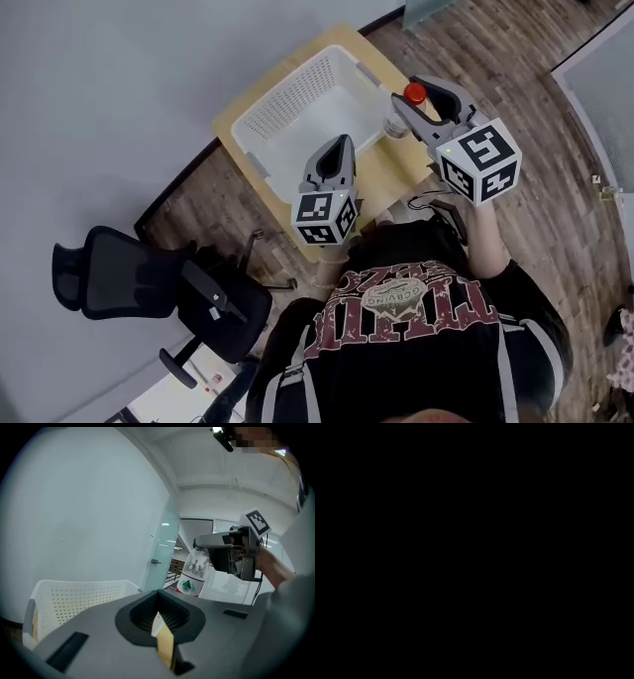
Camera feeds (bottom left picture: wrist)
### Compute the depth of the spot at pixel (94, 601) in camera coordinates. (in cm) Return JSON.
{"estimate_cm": 21}

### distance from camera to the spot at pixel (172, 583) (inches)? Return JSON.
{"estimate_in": 140}

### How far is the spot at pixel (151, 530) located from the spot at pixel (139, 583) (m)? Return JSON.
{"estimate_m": 0.93}

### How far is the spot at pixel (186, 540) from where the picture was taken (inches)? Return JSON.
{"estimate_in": 133}

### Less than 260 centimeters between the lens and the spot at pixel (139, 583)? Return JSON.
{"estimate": true}

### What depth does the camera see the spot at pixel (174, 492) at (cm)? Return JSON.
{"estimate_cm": 186}

